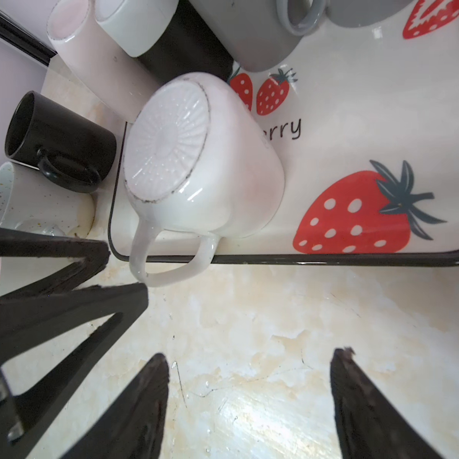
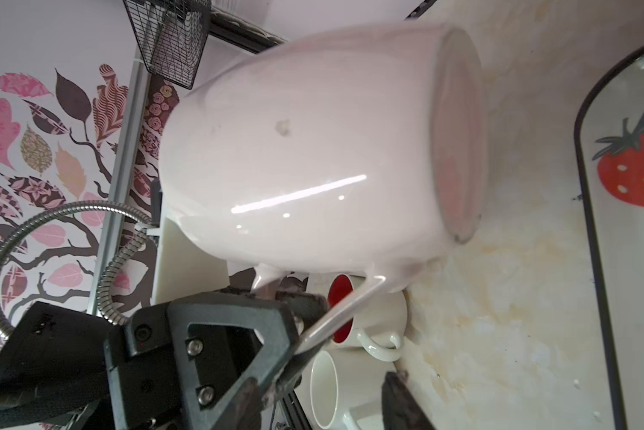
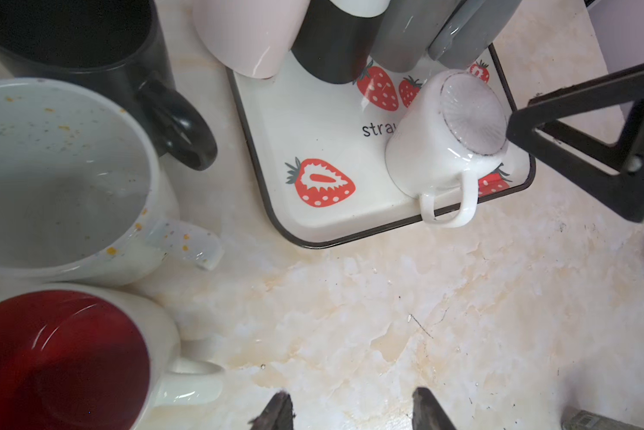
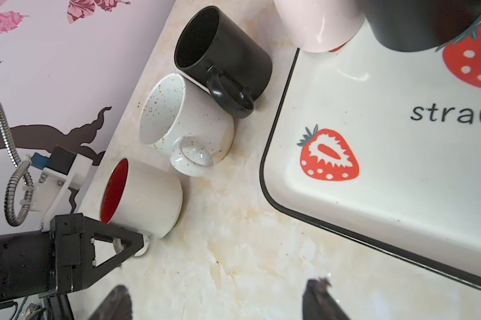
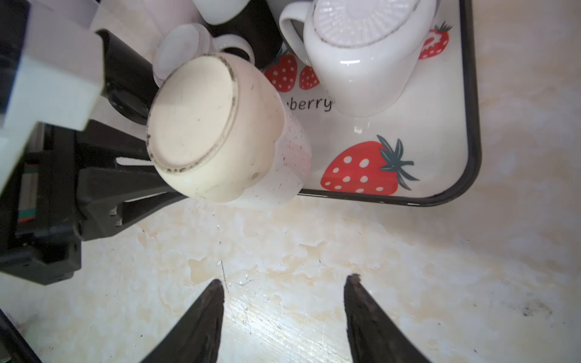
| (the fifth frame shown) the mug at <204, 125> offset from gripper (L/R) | 4 cm to the left |
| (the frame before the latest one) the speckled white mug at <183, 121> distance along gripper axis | 23 cm |
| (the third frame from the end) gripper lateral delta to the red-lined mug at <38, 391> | 19 cm to the left |
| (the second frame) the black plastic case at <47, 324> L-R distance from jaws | 16 cm to the left |
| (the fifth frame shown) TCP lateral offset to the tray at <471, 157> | 15 cm to the right |
